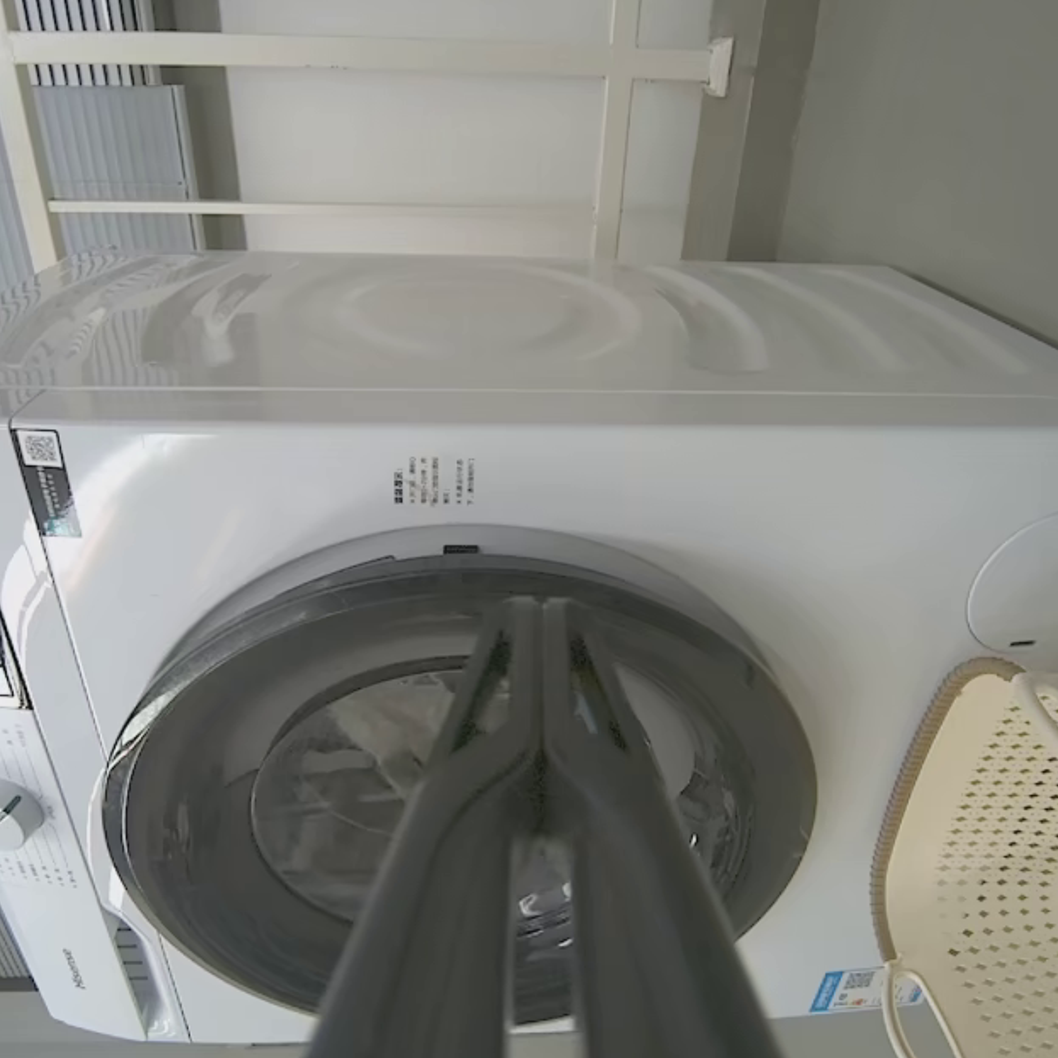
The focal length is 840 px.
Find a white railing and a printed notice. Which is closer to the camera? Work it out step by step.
White railing: at (619, 61), depth: about 102.1 cm
Printed notice: at (437, 478), depth: about 45.3 cm
Comparison: 45.3 < 102.1
Answer: printed notice
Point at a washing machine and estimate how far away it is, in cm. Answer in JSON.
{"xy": [202, 483], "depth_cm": 44.4}
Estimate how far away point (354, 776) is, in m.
0.576
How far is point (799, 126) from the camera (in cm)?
105.8
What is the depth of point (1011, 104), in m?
0.661
